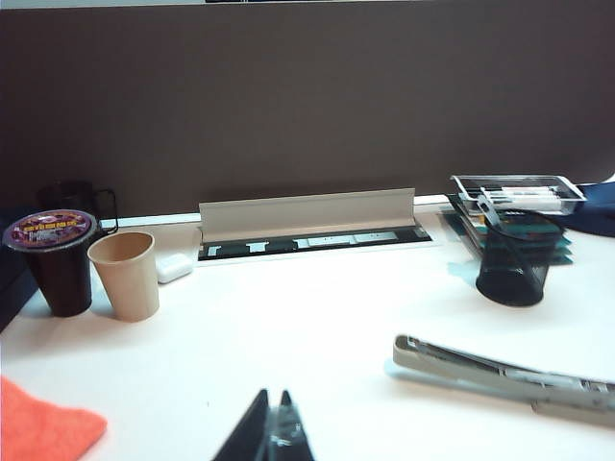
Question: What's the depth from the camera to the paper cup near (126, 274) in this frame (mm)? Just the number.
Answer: 497

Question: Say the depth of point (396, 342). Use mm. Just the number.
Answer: 439

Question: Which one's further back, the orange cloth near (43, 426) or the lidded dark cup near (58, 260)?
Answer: lidded dark cup

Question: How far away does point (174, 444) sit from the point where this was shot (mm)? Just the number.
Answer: 388

